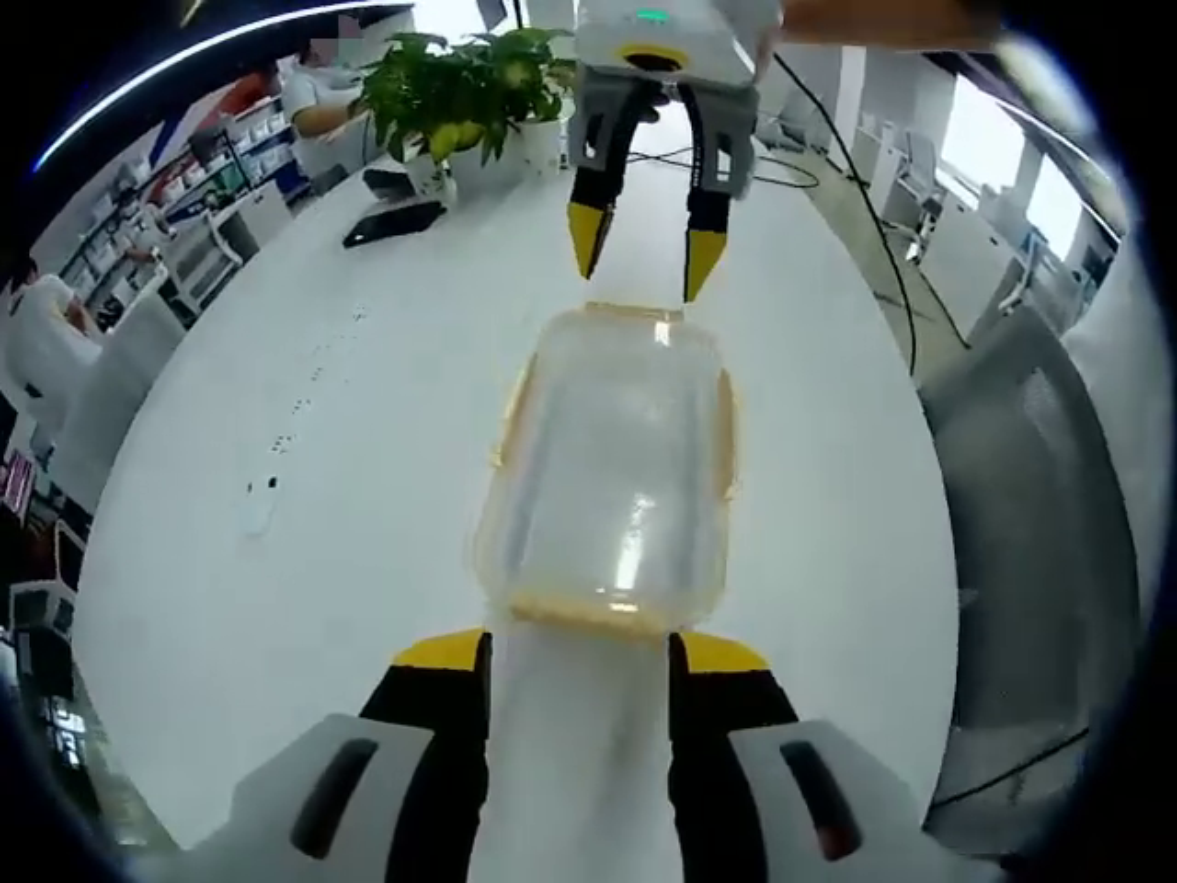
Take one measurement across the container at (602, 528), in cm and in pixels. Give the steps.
True span ~ 15.7 cm
Opposite edges: (498, 451), (732, 484)
Span in the image = sqrt((732 - 498)**2 + (484 - 451)**2) = 236 px
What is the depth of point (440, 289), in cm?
36.9
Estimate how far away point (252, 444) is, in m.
0.284
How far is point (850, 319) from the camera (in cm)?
32.7
